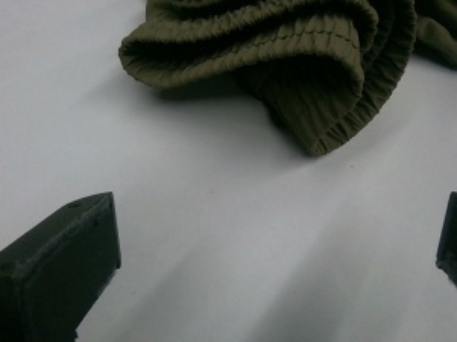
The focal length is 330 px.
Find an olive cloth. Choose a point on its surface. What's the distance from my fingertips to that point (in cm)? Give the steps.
Where the fingertips would meet: pixel (277, 204), depth: about 11.4 cm
Olive cloth: pixel (308, 73), depth: about 14.2 cm
Forward = object depth - fingertip depth = 14.2 - 11.4 = 2.8 cm
Right of the fingertips: about 1.6 cm
Down from the fingertips: about -5.4 cm
Distance = sqrt(forward^2 + right^2 + down^2) = sqrt(2.8^2 + 1.6^2 + (-5.4)^2) = 6.3 cm
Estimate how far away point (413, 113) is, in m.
0.208
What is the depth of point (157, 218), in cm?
13.7
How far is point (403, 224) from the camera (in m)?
0.158
